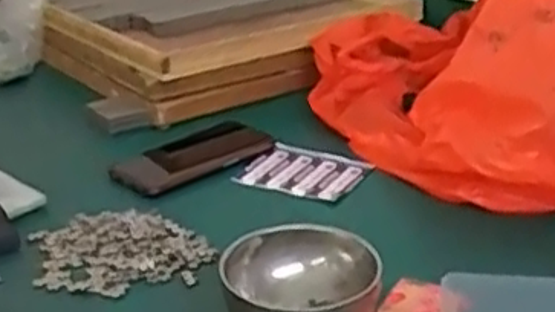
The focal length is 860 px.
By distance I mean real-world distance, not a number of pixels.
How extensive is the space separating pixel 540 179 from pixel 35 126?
0.583m

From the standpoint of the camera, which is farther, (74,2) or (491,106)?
(74,2)

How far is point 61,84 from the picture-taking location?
3.647 ft

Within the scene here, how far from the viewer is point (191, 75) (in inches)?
38.43

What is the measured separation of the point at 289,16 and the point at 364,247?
0.587m

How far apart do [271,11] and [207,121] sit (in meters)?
0.213

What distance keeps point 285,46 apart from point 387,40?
130mm

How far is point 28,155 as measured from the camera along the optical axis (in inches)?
38.12

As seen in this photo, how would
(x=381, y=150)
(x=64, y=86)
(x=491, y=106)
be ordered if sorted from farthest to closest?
(x=64, y=86)
(x=381, y=150)
(x=491, y=106)

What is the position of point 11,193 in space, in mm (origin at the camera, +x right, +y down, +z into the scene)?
(-249, 35, 812)

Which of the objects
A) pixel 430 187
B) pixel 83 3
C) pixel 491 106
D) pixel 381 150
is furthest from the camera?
pixel 83 3

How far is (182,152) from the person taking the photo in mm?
969

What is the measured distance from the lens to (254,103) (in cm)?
102.0

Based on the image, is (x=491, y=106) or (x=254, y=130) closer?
(x=491, y=106)

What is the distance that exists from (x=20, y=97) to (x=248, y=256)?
0.591 meters

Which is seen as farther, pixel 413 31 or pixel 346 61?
pixel 413 31

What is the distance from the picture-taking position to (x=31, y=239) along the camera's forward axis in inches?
29.26

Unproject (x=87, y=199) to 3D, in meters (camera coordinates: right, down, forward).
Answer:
(-0.178, 0.041, 0.815)

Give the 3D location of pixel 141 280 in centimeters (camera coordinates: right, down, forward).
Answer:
(-10.8, 9.9, 68.6)

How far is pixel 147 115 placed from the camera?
3.153ft

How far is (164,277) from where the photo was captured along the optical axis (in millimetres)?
690

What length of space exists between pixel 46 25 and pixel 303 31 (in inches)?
13.59

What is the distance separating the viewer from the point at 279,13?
3.701ft
